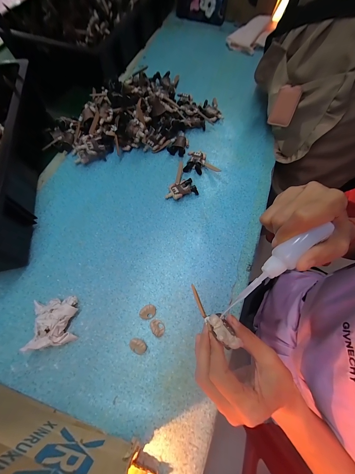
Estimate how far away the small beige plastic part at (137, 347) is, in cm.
27.3
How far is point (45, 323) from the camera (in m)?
0.255
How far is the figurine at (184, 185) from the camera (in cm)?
37.2
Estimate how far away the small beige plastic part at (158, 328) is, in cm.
28.3
